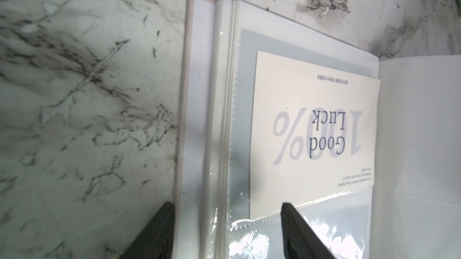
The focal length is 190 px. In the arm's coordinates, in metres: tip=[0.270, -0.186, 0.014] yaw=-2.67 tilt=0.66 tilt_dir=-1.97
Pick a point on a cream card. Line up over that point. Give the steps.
Cream card: at (314, 112)
Going straight down, the gripper lands at: (224, 211)
Error right in the image ~ 0.071 m
Error up in the image ~ 0.044 m
Image right, in the arm's axes = (cos(yaw), sin(yaw)) = (cos(-2.67), sin(-2.67)) = (-0.891, -0.454)
Image up, in the arm's axes = (-sin(yaw), cos(yaw)) = (0.454, -0.891)
Move = error right * image right + error up * image up = 0.071 * (-0.891, -0.454) + 0.044 * (0.454, -0.891) = (-0.043, -0.071) m
New position = tip + move = (0.270, -0.186) + (-0.043, -0.071) = (0.227, -0.257) m
Distance to move = sqrt((-0.043)**2 + (-0.071)**2) = 0.083 m
Already lined up (within 0.02 m)? 0.083 >= 0.02, so no
